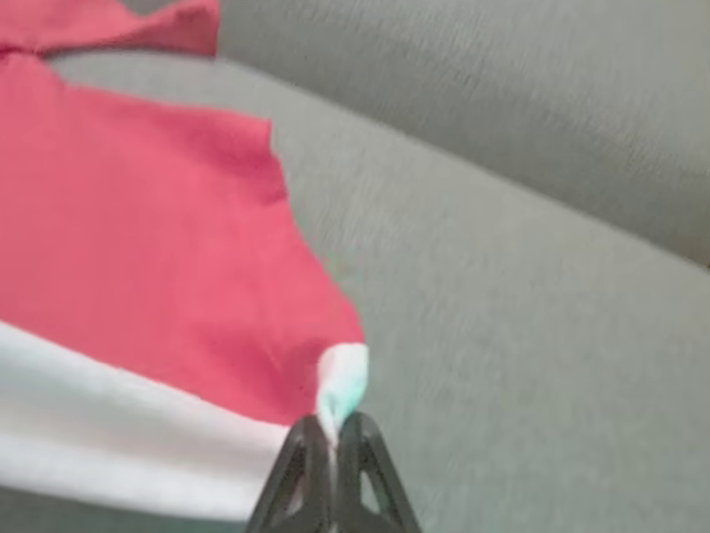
From the spot at pixel (38, 394), how far is the spot at pixel (603, 488)? Give it in inches.
6.4
Could you check which is nearer to the camera, the spot at pixel (697, 424) or the spot at pixel (650, 514)?
spot at pixel (650, 514)
Which is at less depth: the spot at pixel (538, 247) or the spot at pixel (38, 394)?
spot at pixel (38, 394)
Which is nearer in depth, the spot at pixel (603, 488) or the spot at pixel (49, 375)?
spot at pixel (49, 375)
Check whether the distance from the camera to the spot at pixel (28, 137) is below 3 inches. Reply YES or NO.
NO
